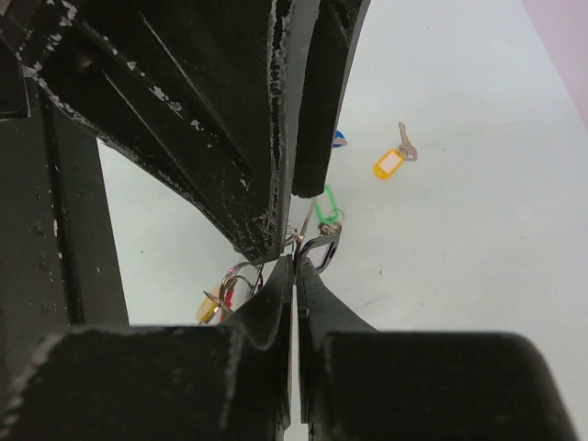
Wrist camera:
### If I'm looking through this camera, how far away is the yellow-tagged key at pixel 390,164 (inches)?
I'd estimate 16.8 in.

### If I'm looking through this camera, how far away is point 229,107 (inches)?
I'd estimate 3.3 in.

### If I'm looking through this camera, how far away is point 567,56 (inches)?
I'd estimate 22.6 in.

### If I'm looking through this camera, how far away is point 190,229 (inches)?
I'd estimate 13.4 in.

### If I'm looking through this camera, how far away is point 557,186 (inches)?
I'd estimate 20.0 in.

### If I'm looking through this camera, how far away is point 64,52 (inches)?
I'd estimate 3.3 in.

